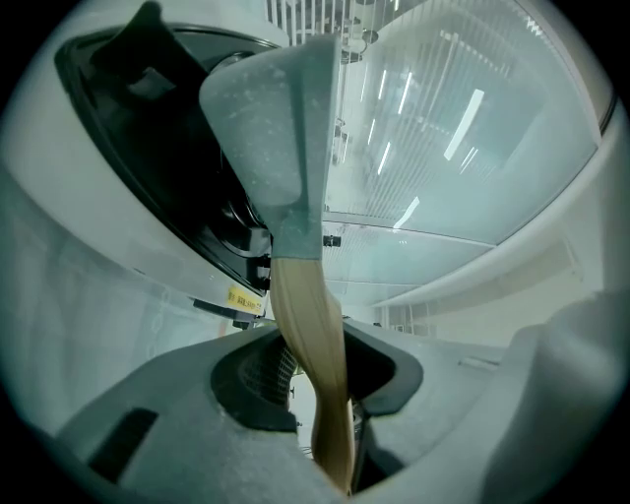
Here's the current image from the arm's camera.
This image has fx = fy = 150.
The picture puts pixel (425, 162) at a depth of 45 cm.
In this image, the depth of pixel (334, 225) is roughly 81 cm.
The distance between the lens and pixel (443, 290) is 190 cm.
